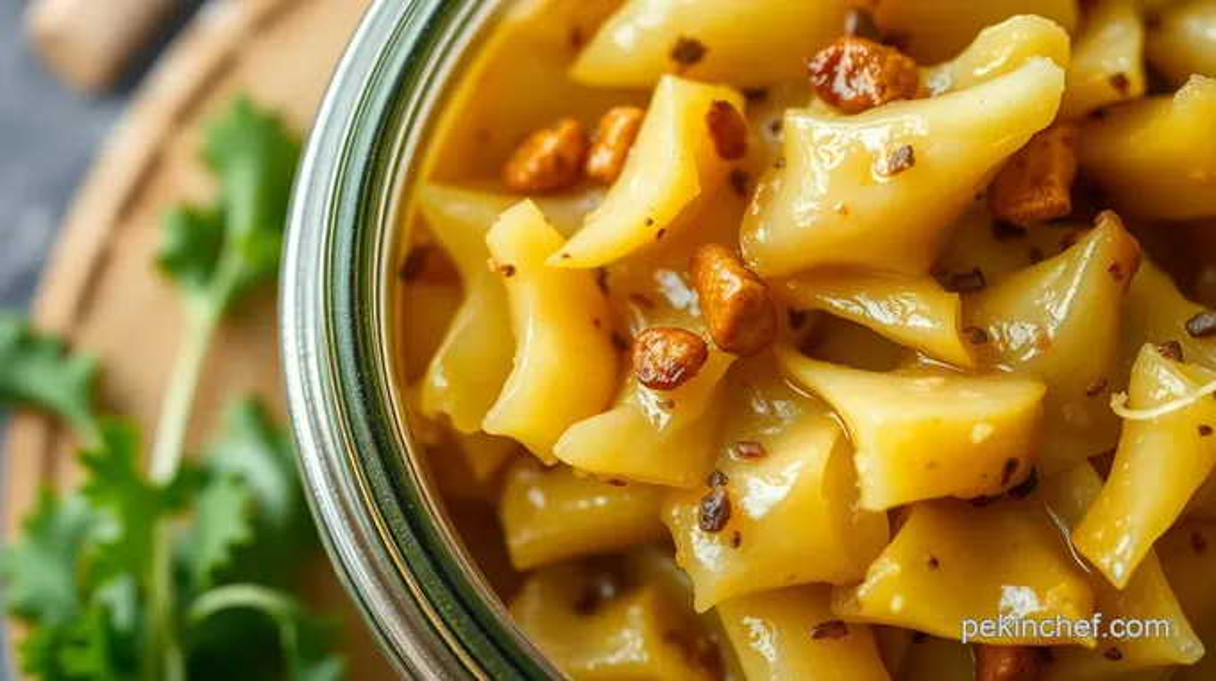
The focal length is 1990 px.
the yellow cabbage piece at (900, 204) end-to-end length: 0.029 metres
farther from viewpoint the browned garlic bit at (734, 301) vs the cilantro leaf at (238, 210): the cilantro leaf
